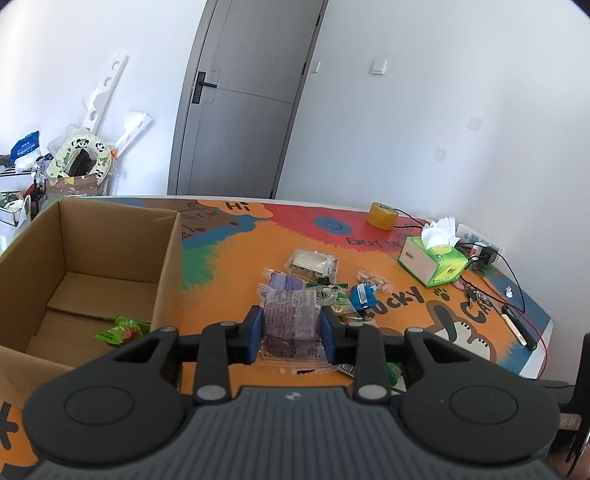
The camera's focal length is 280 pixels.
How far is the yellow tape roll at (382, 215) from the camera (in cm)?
74.0
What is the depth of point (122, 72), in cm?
123.7
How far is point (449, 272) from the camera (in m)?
0.478
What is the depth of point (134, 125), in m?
1.404
